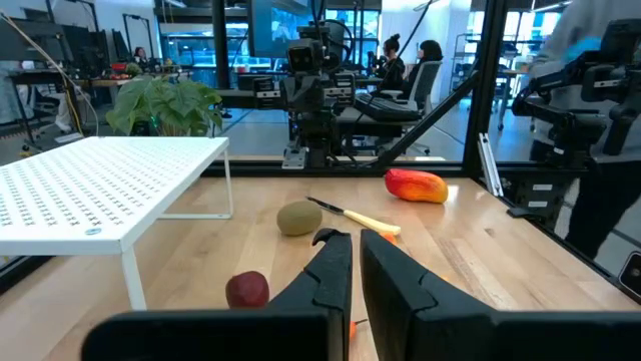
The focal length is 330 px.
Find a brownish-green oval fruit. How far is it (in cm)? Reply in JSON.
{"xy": [298, 219], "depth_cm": 49.0}
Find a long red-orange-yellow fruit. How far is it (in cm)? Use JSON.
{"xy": [413, 185], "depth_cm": 61.1}
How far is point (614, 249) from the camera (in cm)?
209.8
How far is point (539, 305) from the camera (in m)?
0.36
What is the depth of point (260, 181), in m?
0.73
